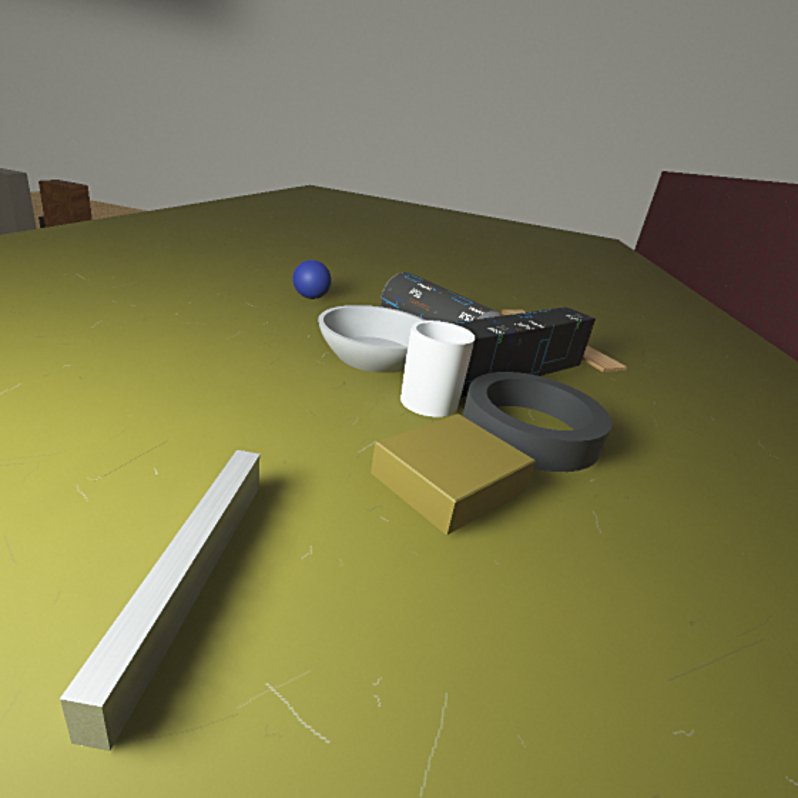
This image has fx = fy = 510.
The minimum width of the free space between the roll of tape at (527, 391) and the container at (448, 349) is 0.5 centimetres.
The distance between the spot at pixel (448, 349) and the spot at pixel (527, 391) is 9.2 centimetres.
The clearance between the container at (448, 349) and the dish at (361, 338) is 1.3 centimetres.
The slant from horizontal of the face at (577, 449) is 90°.
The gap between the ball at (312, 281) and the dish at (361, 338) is 9.3 centimetres.
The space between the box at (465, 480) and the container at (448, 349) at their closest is 3.3 centimetres.
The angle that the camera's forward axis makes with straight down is 63°.
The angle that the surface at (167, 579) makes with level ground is 0°.
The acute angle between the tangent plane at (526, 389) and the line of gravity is 0°.
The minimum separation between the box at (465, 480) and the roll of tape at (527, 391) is 1.5 centimetres.
